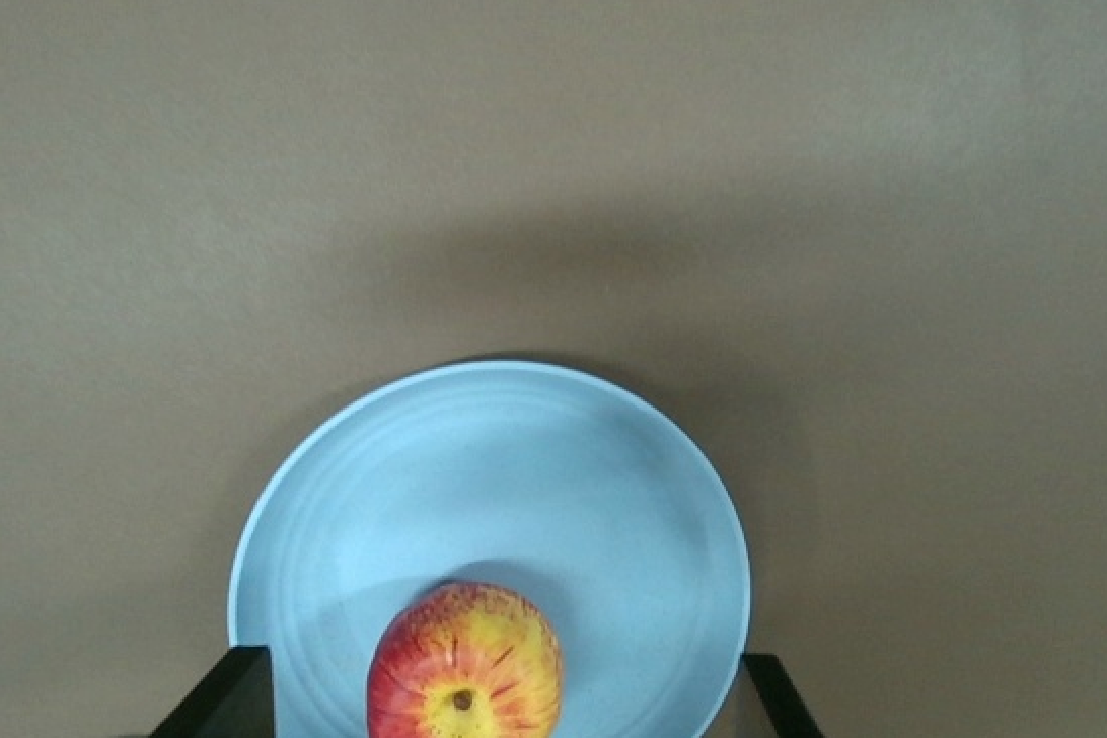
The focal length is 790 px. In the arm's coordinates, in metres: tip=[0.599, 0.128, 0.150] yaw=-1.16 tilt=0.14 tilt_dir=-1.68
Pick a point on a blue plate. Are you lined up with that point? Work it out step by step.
Blue plate: pixel (534, 479)
Spot straight below the gripper: (483, 500)
Error right in the picture ≈ 0.020 m
Error up in the picture ≈ 0.008 m
Picture right, in the arm's axes = (cos(yaw), sin(yaw)) = (cos(-1.16), sin(-1.16)) = (0.399, -0.917)
Picture up, in the arm's axes = (-sin(yaw), cos(yaw)) = (0.917, 0.399)
Move = error right · picture right + error up · picture up = 0.020 · (0.399, -0.917) + 0.008 · (0.917, 0.399) = (0.015, -0.015) m
New position = tip + move = (0.599, 0.128) + (0.015, -0.015) = (0.614, 0.113) m
Length of the move = √(0.015² + (-0.015)²) = 0.021 m
Lined up (within 0.02 m)? 0.021 ≥ 0.02, so no
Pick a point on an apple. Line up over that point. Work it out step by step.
Apple: pixel (465, 672)
Spot straight below the gripper: (483, 500)
Error right in the picture ≈ -0.010 m
Error up in the picture ≈ -0.043 m
Picture right, in the arm's axes = (cos(yaw), sin(yaw)) = (cos(-1.16), sin(-1.16)) = (0.399, -0.917)
Picture up, in the arm's axes = (-sin(yaw), cos(yaw)) = (0.917, 0.399)
Move = error right · picture right + error up · picture up = -0.010 · (0.399, -0.917) + (-0.043) · (0.917, 0.399) = (-0.043, -0.008) m
New position = tip + move = (0.599, 0.128) + (-0.043, -0.008) = (0.556, 0.120) m
Length of the move = √((-0.043)² + (-0.008)²) = 0.044 m
Lined up before the move (within 0.02 m)? 0.044 ≥ 0.02, so no
